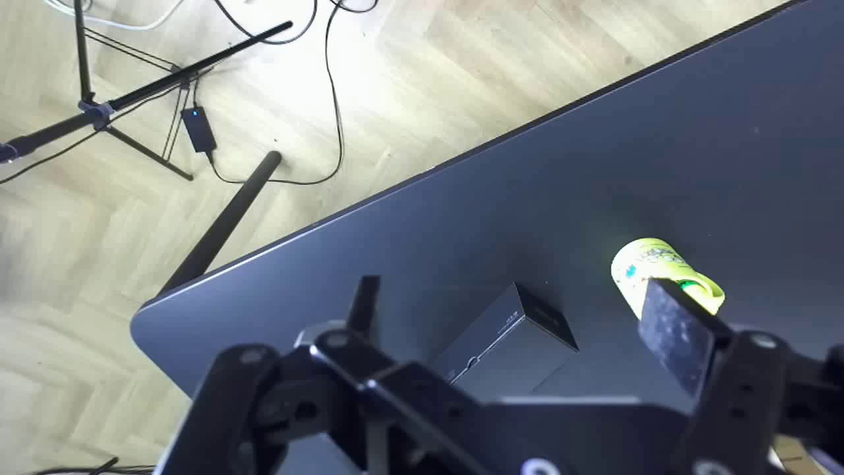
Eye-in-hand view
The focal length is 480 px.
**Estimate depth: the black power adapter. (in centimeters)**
127.4 cm

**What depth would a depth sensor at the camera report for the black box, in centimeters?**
62.0 cm

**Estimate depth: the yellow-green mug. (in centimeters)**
61.0 cm

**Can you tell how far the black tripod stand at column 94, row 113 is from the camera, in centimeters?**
86.1 cm

